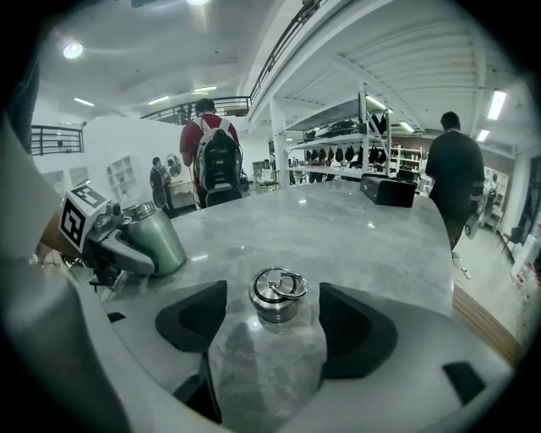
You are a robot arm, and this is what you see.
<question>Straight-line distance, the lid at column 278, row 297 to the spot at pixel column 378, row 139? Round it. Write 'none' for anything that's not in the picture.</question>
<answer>182 centimetres.</answer>
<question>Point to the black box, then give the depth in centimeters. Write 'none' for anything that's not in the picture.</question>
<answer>column 388, row 190, 32 centimetres</answer>
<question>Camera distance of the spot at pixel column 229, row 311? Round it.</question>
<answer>12 centimetres.</answer>
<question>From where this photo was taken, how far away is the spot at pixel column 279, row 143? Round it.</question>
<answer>255 centimetres.</answer>
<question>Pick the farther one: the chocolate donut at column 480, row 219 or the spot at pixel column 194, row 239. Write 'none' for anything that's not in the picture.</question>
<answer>none</answer>
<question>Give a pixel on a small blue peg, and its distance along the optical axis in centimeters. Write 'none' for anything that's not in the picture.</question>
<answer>none</answer>
